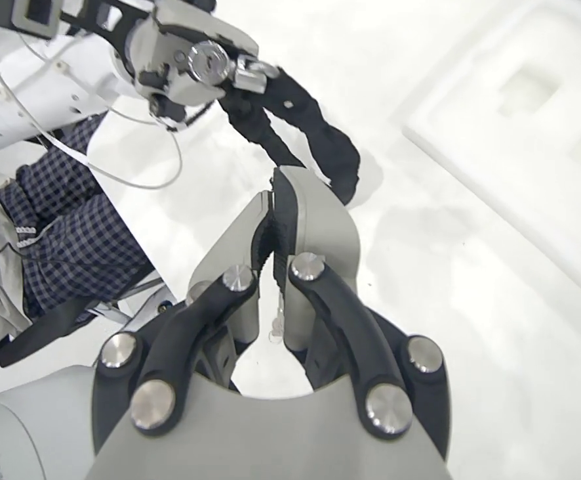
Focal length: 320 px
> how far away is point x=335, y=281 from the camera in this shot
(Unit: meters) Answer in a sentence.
In camera coordinates, point x=335, y=281 has a depth of 0.08 m.
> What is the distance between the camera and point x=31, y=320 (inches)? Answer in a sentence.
The estimated depth of point x=31, y=320 from the camera is 27 in.
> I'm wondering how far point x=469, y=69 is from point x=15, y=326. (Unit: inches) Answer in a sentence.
In the real scene, point x=15, y=326 and point x=469, y=69 are separated by 37 in, point to point.
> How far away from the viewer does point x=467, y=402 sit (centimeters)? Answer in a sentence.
From where the picture was taken, point x=467, y=402 is about 35 cm away.
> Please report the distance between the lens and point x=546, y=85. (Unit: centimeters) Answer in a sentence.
Looking through the camera, point x=546, y=85 is about 28 cm away.
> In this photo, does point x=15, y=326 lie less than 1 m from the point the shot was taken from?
Yes.
